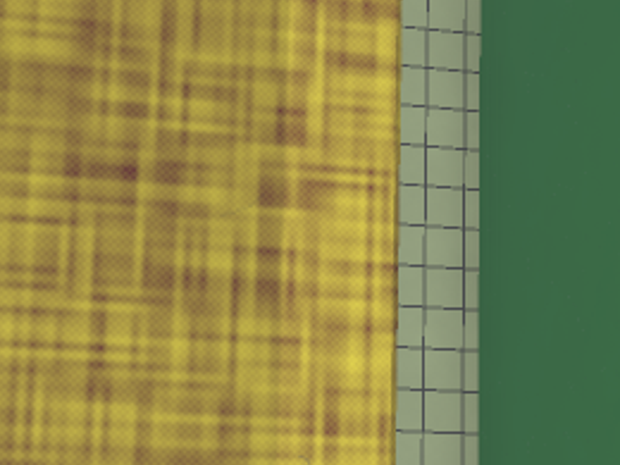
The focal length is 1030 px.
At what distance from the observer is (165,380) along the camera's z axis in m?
0.216

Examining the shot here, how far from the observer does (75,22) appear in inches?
8.91

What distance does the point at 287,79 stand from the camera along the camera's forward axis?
0.774ft

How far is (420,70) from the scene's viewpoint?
1.017 m

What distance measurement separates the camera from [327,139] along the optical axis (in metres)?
0.236

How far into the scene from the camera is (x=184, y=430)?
215 millimetres

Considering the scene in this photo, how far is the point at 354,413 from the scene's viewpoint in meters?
0.225
